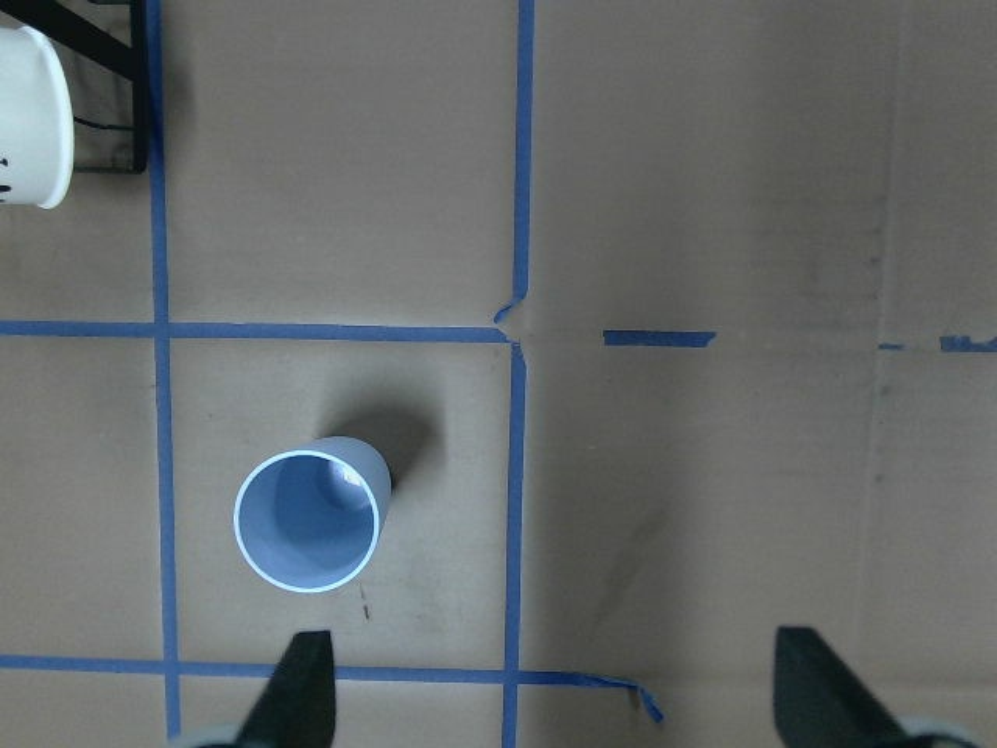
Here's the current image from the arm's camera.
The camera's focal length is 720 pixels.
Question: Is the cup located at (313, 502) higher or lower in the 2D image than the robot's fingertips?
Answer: In the 2D image, the cup located at (313, 502) appears higher than the robot's fingertips.

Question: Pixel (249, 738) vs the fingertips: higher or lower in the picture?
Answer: In the picture, pixel (249, 738) appears lower than the fingertips.

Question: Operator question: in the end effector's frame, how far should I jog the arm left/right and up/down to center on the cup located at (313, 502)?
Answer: Shift 5.5 in to the left and 2.4 in down.

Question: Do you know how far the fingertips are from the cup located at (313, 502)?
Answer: Something like 13.8 in.

